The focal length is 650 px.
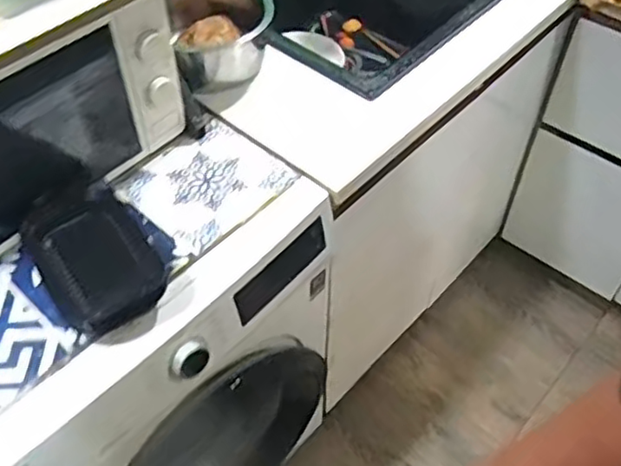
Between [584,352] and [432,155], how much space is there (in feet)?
2.396

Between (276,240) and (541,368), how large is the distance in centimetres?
119.5

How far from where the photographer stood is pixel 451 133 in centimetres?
177.3

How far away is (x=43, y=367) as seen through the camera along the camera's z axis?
2.532 feet

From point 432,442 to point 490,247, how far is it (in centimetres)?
62.9

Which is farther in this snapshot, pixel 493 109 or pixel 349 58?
pixel 493 109

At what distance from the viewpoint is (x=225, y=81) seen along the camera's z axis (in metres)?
1.097

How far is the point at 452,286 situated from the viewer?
1875 mm

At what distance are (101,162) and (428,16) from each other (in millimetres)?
998

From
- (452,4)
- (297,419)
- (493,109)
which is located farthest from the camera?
(493,109)

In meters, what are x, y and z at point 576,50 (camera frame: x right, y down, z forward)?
(0.611, -0.419, 1.491)

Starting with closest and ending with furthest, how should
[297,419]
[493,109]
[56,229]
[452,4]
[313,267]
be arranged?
[56,229] < [313,267] < [297,419] < [452,4] < [493,109]

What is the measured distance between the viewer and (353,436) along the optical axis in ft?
5.392

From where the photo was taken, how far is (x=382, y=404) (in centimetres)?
169.2

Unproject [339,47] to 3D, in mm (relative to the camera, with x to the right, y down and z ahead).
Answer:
(68, -432, 1506)

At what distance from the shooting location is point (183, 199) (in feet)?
3.162

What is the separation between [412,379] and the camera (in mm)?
1739

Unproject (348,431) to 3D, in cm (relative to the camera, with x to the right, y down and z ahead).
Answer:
(9.6, 50.6, 164.4)

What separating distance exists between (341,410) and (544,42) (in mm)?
1021

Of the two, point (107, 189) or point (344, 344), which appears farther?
point (344, 344)

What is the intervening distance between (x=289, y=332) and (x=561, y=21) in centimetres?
94.1

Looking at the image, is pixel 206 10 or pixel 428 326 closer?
pixel 206 10

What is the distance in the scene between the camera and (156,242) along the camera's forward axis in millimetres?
891
